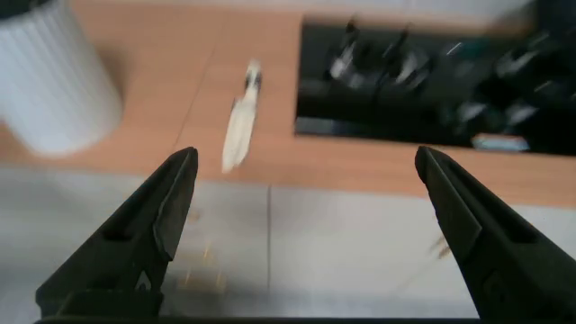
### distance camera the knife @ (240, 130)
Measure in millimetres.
Roughly 487 mm.

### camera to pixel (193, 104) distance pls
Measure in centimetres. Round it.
Depth: 53 cm.

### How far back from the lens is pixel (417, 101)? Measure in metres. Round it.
That's 0.58 m.

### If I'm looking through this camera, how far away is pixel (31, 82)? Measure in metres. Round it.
0.37 m or so.

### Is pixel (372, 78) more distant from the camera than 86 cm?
no

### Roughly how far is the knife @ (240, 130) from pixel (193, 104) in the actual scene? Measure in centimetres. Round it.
About 12 cm apart.

